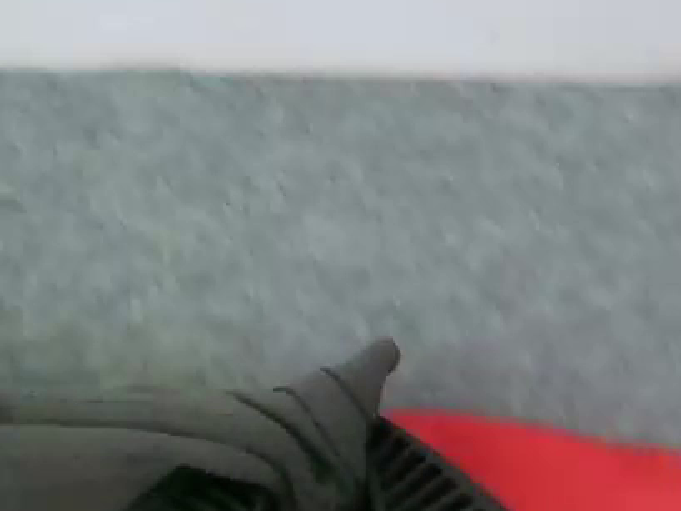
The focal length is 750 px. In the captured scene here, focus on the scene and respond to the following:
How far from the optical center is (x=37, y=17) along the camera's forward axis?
16.88 inches

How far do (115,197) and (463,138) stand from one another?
0.647 feet

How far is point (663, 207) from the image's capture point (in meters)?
0.432

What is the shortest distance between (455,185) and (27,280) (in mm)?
220

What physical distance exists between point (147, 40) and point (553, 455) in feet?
1.050

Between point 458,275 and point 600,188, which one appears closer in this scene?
point 458,275

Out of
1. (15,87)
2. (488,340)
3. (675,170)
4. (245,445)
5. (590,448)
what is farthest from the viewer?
(675,170)

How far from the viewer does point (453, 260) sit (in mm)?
381

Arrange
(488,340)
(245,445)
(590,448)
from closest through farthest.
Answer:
(245,445) → (590,448) → (488,340)

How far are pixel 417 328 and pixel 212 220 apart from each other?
0.371 feet

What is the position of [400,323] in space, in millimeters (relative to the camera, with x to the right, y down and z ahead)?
(28, 32, 351)

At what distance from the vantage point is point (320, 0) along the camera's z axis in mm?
458

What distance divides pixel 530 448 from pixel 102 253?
0.209 metres

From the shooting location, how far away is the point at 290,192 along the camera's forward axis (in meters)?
0.391

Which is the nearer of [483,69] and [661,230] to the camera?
[661,230]

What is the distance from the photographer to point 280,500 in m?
0.111

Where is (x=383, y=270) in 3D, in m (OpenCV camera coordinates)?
(0.021, 0.007, 0.369)

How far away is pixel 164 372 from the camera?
31.7 centimetres

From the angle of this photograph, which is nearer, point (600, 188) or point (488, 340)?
point (488, 340)

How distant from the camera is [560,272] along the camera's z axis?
0.388 metres

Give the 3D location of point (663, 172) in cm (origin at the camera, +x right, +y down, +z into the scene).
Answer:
(19.7, -5.1, 45.1)

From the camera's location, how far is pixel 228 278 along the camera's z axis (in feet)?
1.154

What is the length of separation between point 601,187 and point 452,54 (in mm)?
137
